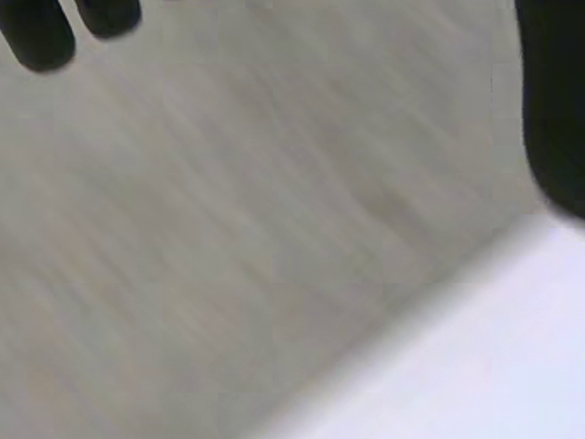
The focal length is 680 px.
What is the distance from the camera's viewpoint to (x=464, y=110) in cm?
66.2

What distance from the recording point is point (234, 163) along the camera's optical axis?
0.604 m

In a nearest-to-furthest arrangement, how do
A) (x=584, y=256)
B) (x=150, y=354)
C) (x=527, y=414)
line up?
1. (x=527, y=414)
2. (x=584, y=256)
3. (x=150, y=354)

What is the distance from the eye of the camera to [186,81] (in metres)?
0.588

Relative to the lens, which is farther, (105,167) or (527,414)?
(105,167)

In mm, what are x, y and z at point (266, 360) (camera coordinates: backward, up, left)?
(-621, -126, 24)

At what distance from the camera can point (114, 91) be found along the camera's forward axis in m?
0.572

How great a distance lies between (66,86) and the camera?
561 millimetres

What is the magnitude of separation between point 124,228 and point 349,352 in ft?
0.729

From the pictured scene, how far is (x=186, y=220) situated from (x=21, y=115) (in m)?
0.165

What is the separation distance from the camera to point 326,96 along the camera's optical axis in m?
0.624

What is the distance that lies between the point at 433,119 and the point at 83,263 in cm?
35.1

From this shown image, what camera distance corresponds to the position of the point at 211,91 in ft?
1.951

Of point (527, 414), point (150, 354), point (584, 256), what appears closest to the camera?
point (527, 414)

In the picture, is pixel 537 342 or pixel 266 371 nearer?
pixel 537 342

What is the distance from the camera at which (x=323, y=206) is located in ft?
2.062

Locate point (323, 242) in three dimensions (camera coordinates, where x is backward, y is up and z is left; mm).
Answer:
(-630, -20, -28)

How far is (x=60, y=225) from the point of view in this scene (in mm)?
567

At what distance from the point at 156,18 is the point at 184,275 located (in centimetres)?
22.8

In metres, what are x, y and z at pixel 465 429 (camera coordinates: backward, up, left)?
(-0.406, -0.121, -0.100)

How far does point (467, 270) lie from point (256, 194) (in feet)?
0.656

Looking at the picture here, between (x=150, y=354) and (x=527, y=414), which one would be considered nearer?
(x=527, y=414)

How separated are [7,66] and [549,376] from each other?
0.468m
